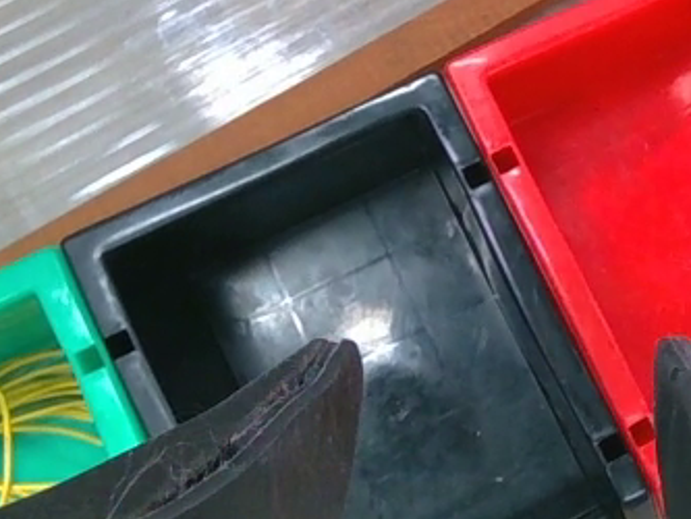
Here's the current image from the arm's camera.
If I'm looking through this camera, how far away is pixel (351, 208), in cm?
34.3 centimeters.
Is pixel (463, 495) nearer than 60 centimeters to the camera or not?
Yes.
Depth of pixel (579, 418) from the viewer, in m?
0.252 meters.
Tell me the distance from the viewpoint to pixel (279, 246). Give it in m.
0.344 meters.
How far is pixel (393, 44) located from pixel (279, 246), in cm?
8.6 centimeters.
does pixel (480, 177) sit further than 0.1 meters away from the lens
Yes.
